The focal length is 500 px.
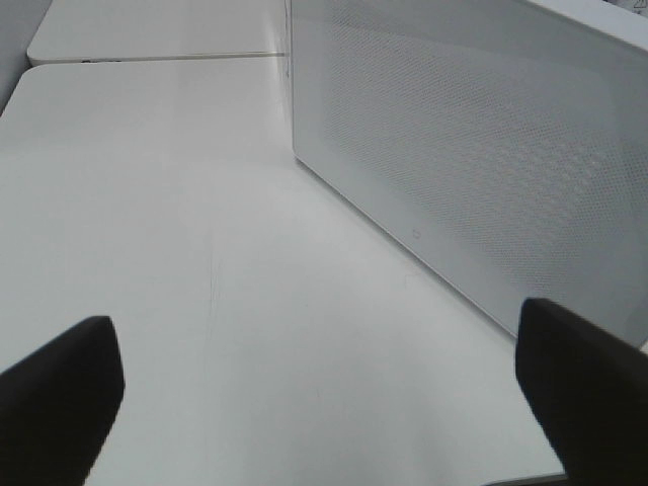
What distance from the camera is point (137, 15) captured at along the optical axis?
778mm

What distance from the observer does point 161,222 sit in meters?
0.492

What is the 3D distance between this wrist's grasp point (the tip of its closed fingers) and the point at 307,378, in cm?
28.0

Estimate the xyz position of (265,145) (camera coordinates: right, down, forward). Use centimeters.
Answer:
(-6.5, -8.7, 57.3)

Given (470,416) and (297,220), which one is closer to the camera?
(470,416)

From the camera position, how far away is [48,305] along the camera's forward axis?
0.428m

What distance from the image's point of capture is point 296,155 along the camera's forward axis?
21.39 inches

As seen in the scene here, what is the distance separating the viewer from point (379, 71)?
0.378 meters

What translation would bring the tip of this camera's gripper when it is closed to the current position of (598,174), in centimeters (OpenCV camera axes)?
(15.3, -5.7, 15.8)

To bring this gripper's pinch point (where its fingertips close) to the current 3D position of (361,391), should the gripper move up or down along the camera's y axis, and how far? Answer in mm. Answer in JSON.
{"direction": "down", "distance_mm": 97}

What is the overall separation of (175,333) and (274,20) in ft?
1.782

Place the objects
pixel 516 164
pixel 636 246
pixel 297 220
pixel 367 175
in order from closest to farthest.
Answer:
pixel 636 246 → pixel 516 164 → pixel 367 175 → pixel 297 220

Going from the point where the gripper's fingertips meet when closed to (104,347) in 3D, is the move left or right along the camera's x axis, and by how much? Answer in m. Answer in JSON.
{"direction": "left", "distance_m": 0.048}

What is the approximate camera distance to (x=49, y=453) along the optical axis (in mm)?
91

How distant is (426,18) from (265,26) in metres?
0.492

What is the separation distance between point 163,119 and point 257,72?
149 millimetres

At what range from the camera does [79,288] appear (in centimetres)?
44.0

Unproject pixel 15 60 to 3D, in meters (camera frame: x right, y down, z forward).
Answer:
(-0.408, -0.214, 0.671)

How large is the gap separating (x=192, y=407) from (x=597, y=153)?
1.034 ft

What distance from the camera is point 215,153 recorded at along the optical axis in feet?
1.846

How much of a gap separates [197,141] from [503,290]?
371 millimetres

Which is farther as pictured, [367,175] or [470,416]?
[367,175]

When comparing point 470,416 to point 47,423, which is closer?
point 47,423

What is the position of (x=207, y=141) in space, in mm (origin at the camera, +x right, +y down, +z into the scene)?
(-133, -92, 578)

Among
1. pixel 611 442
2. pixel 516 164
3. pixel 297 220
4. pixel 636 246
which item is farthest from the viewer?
pixel 297 220

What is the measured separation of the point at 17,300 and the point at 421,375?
0.344 meters

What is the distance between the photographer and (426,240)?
1.424 feet
